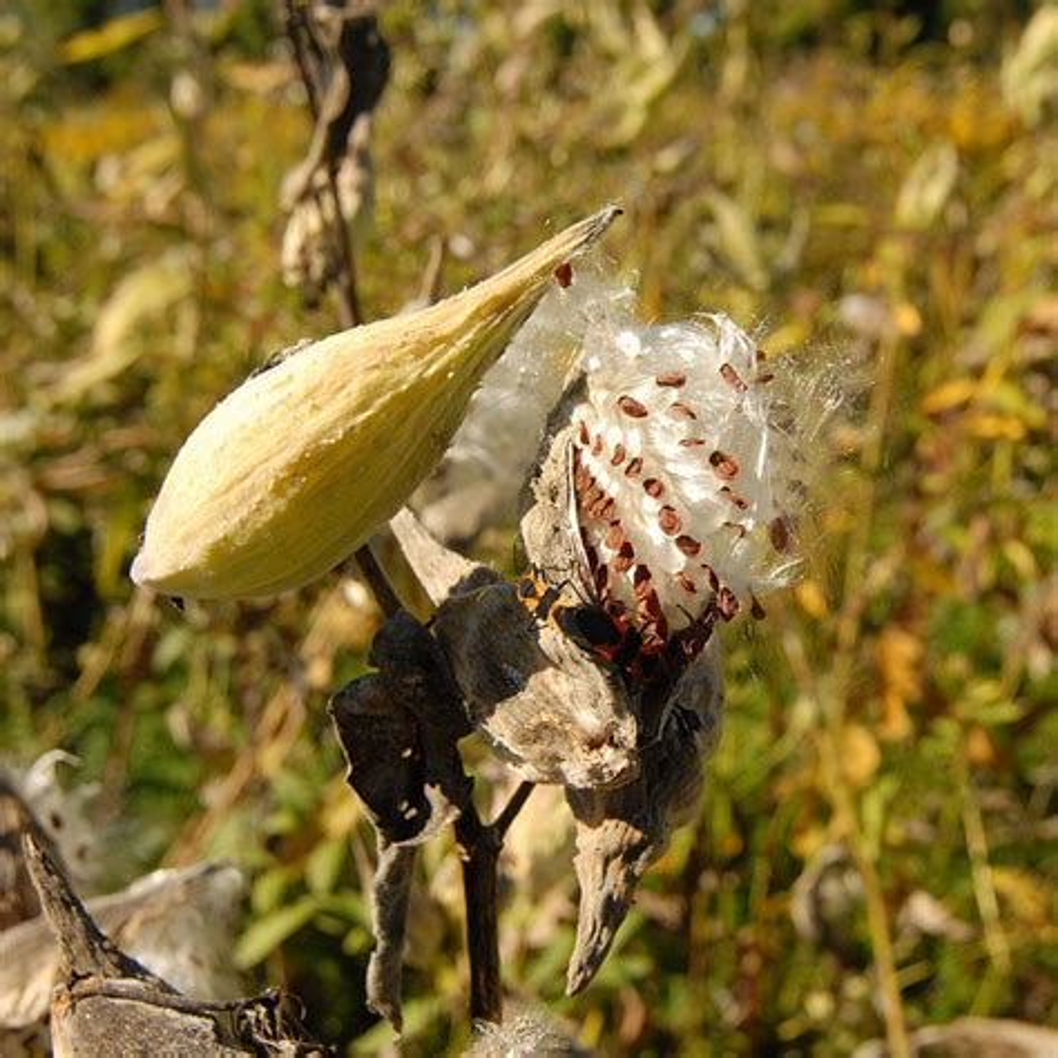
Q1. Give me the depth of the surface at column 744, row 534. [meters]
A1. ~0.341 m

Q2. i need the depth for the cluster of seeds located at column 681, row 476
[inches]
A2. ~13.4 in

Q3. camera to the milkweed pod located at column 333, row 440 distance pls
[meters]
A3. ~0.338 m

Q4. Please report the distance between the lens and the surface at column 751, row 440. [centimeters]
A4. ~34.3 cm

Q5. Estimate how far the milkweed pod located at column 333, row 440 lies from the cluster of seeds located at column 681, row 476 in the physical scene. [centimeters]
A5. ~5.3 cm

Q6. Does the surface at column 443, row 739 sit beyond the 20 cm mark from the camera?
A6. yep

